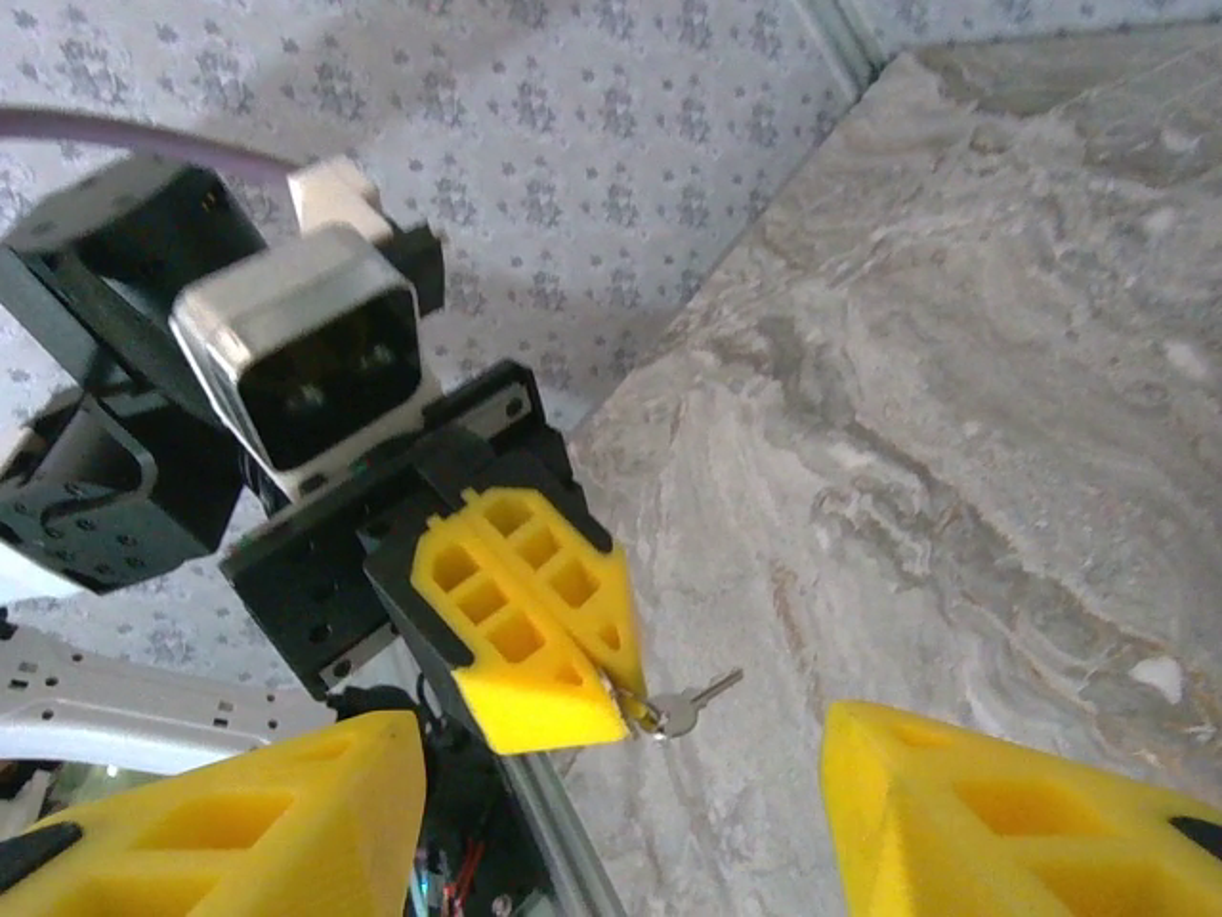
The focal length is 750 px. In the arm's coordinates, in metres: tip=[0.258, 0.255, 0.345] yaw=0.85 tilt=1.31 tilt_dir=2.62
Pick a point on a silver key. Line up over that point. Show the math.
Silver key: pixel (676, 707)
Going straight down, the gripper lands: below the image
Gap right in the image ≈ -0.035 m
Gap up in the image ≈ 0.043 m
Image right, in the arm's axes = (cos(yaw), sin(yaw)) = (cos(0.85), sin(0.85)) = (0.660, 0.751)
Image up, in the arm's axes = (-sin(yaw), cos(yaw)) = (-0.751, 0.660)
Move = gap right · image right + gap up · image up = -0.035 · (0.660, 0.751) + 0.043 · (-0.751, 0.660) = (-0.055, 0.002) m
Target = tip + move = (0.258, 0.255) + (-0.055, 0.002) = (0.203, 0.257) m
Length of the move = √((-0.055)² + 0.002²) = 0.055 m
Lined up before moving (within 0.02 m)? 0.055 ≥ 0.02, so no
